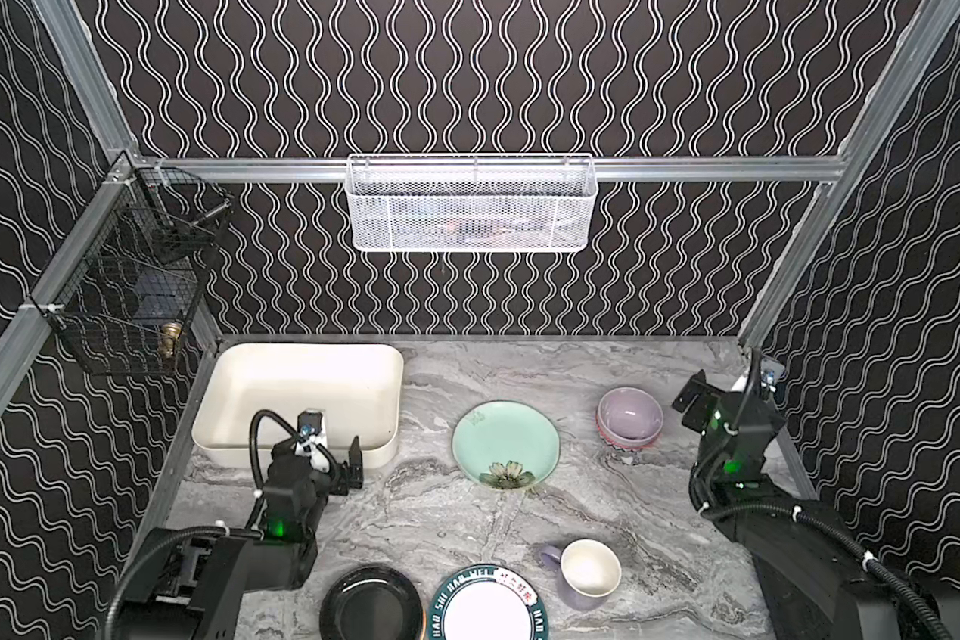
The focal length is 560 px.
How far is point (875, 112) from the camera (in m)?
0.864
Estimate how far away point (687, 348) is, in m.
1.208
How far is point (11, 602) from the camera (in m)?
0.702
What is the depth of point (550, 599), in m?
0.878
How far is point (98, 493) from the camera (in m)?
0.875
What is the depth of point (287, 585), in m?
0.670
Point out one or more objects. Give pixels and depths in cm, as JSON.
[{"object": "white plate green rim", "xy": [489, 624], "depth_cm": 85.4}, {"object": "black round plate", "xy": [361, 614], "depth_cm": 84.4}, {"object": "lilac ceramic bowl", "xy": [627, 417], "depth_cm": 104.7}, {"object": "black wire basket", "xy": [125, 305], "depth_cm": 94.9}]
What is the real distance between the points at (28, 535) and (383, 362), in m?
0.615
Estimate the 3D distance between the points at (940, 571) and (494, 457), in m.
0.650
